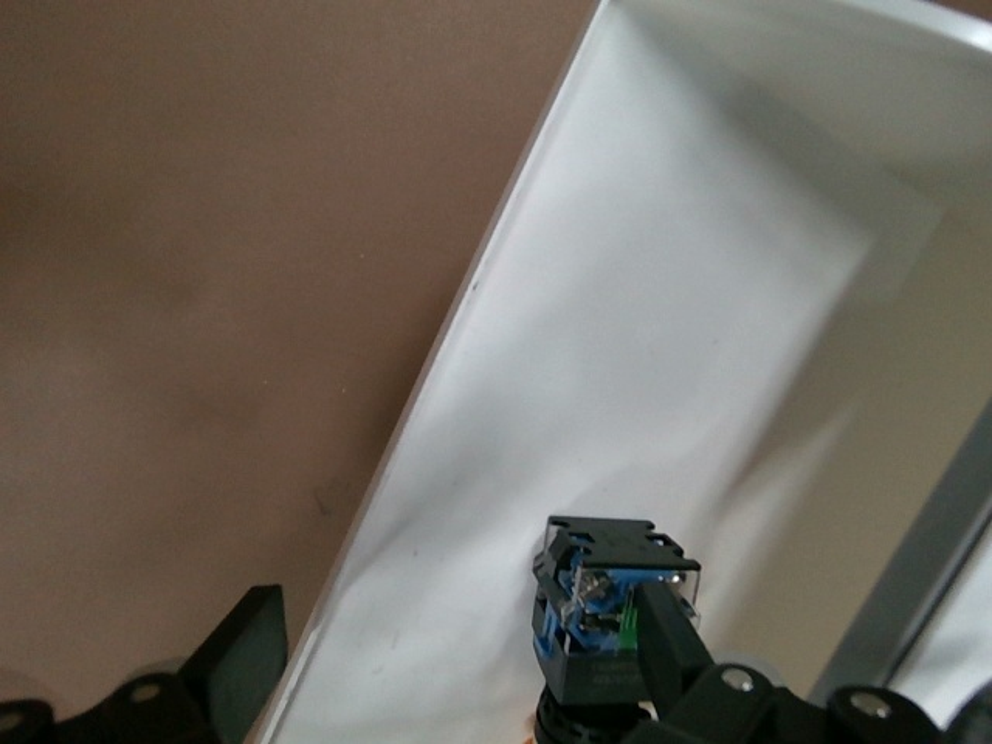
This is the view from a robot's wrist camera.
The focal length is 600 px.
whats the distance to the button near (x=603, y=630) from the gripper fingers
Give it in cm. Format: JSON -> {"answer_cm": 4.0}
